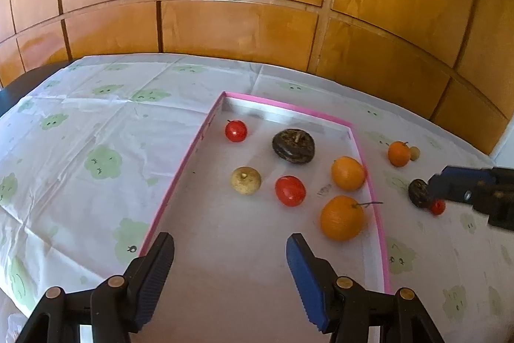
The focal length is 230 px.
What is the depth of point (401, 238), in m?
0.196
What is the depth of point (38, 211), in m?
0.184
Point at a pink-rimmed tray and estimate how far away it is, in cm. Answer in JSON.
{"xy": [230, 316], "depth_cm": 14.2}
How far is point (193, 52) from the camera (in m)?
0.501
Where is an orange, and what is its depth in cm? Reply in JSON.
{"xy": [343, 216], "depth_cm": 17.1}
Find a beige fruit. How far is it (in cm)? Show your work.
Pixel: (246, 179)
Endpoints: (230, 180), (261, 180)
Span in pixels = 261 − 230 = 31 px
Physical span ≈ 2.8 cm
Depth = focal length × physical span ÷ span in pixels = 230 × 2.8 ÷ 31 = 20.8 cm
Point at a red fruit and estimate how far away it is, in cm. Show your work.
Pixel: (289, 189)
Endpoints: (278, 179), (301, 202)
Span in pixels = √((301 − 278)² + (202 − 179)²) = 33 px
Physical span ≈ 3.0 cm
Depth = focal length × physical span ÷ span in pixels = 230 × 3.0 ÷ 33 = 20.9 cm
